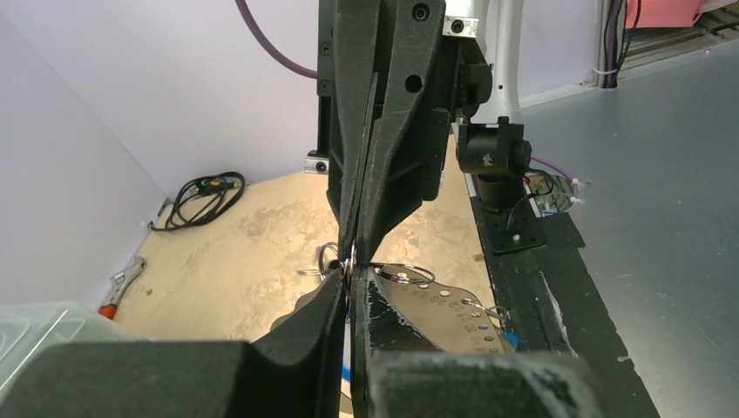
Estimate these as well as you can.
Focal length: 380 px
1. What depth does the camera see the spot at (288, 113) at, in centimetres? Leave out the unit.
79.8
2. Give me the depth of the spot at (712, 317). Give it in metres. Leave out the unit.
0.367
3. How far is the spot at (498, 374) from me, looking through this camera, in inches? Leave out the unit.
1.3
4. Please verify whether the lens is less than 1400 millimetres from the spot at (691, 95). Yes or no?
Yes
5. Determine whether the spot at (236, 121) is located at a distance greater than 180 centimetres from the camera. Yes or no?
No
